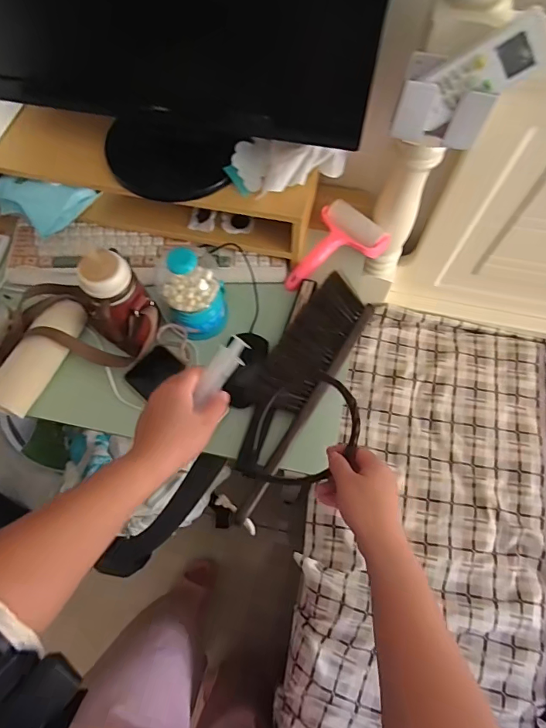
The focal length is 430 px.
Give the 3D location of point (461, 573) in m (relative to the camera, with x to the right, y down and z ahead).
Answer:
(0.312, 0.348, 0.715)

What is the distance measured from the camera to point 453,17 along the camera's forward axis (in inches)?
16.33

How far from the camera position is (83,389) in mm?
638

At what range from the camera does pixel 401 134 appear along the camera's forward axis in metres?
0.500

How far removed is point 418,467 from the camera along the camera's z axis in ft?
2.525

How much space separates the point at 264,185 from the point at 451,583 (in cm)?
68.9

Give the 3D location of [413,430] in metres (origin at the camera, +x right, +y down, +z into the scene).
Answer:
(0.260, 0.122, 0.798)

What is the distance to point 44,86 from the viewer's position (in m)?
0.637

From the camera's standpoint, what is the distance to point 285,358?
59.6 cm

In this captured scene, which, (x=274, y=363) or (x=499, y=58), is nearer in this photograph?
(x=499, y=58)

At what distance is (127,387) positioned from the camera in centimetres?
61.9

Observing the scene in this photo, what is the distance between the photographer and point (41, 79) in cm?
63.1

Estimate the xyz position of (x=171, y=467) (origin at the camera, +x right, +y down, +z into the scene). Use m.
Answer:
(-0.090, 0.092, 0.382)

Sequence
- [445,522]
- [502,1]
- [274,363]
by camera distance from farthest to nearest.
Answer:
[445,522] → [274,363] → [502,1]

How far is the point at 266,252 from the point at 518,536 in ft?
2.077

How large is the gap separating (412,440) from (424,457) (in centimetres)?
3.5

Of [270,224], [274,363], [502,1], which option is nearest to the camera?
[502,1]

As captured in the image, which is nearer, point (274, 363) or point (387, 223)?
point (274, 363)

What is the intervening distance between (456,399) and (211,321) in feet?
1.625

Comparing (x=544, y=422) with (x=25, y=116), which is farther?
(x=544, y=422)

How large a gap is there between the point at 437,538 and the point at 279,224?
1.901ft

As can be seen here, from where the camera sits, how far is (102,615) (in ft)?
3.535

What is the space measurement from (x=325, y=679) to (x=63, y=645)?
0.696 m
